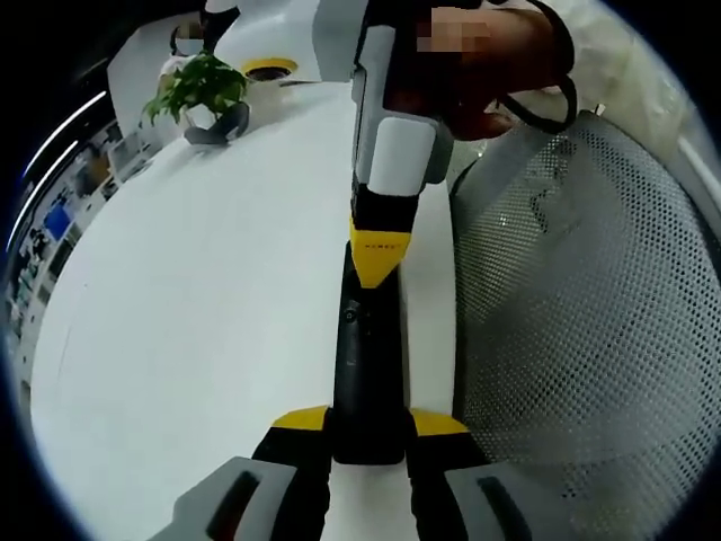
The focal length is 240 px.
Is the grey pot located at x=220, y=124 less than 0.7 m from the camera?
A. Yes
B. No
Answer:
A. Yes
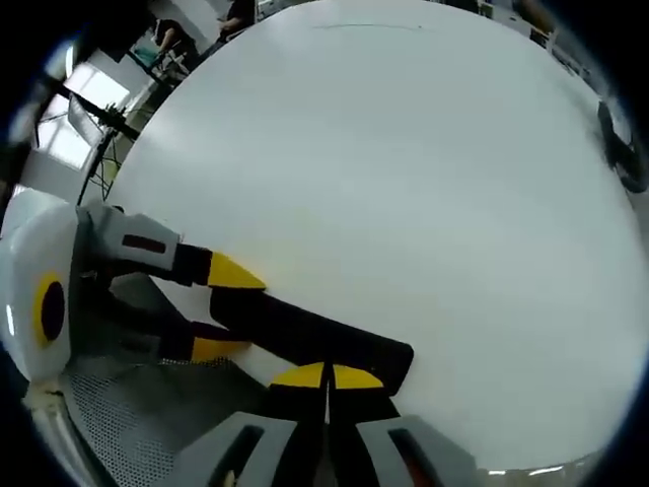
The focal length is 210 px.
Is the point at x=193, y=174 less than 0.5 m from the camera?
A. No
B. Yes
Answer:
B. Yes
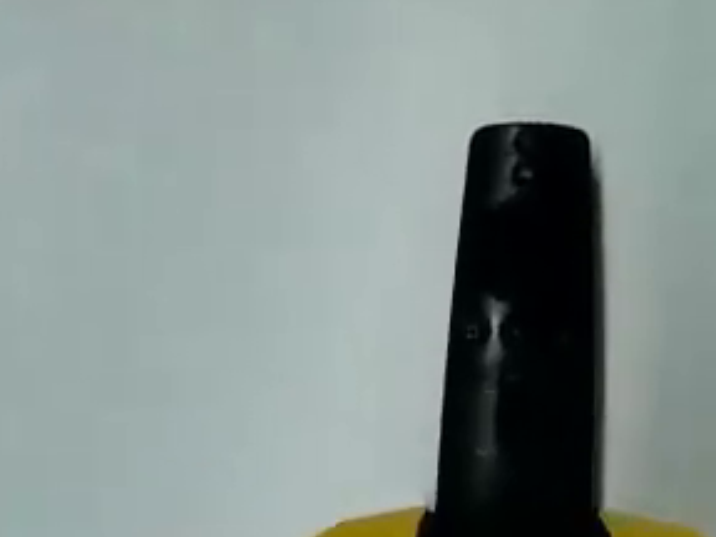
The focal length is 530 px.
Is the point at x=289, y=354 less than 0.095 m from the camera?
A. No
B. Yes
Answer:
A. No
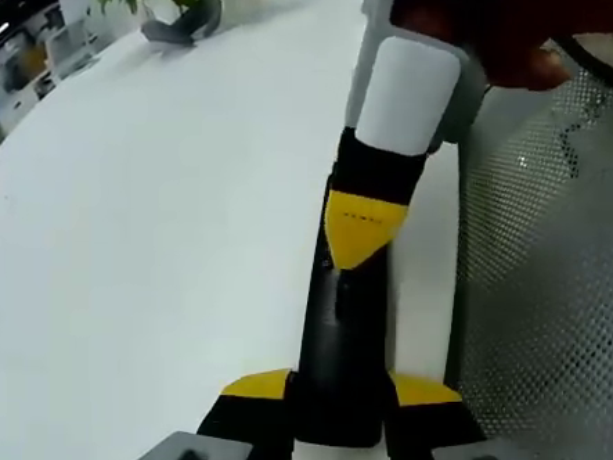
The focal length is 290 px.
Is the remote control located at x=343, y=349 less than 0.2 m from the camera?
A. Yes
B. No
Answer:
A. Yes
